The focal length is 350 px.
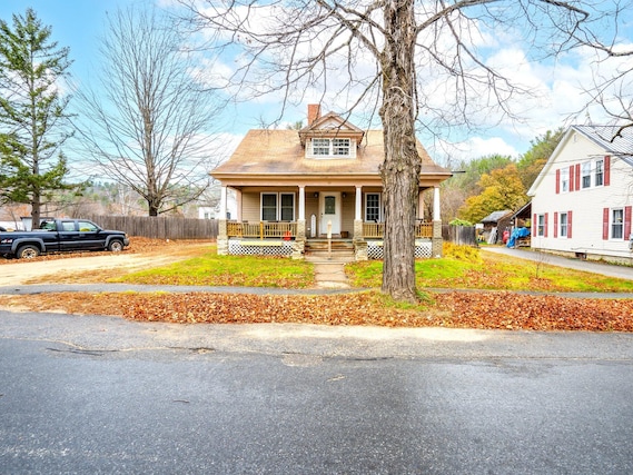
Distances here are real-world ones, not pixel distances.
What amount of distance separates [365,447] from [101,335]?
4432 mm

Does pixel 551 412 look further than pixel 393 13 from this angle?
No

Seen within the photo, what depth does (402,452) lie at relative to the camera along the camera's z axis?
8.07ft

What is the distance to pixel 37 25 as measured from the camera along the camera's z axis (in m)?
20.7

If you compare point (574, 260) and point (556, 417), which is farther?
point (574, 260)

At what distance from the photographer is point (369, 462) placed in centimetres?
236

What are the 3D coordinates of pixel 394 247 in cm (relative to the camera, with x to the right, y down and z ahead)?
(155, 20, 694)

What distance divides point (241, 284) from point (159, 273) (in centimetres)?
315

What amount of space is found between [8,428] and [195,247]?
1969 centimetres

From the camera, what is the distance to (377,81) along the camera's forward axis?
748cm

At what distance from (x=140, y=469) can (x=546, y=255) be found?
24.2 m

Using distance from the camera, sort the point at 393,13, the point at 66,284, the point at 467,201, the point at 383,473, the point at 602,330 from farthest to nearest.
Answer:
the point at 467,201 → the point at 66,284 → the point at 393,13 → the point at 602,330 → the point at 383,473

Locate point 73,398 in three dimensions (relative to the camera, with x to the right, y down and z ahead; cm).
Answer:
(-218, 145, 328)

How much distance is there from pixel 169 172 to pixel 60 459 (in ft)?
81.9

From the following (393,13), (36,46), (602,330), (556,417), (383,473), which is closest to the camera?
(383,473)

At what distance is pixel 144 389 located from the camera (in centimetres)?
345

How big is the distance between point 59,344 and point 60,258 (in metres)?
13.2

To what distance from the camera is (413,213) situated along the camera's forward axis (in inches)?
273

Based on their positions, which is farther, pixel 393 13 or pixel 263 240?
pixel 263 240

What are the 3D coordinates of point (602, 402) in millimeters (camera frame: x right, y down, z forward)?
(2659, 1530, 3164)

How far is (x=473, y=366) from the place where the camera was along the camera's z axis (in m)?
4.08

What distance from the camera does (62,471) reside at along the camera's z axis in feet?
7.60

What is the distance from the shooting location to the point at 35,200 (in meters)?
21.1
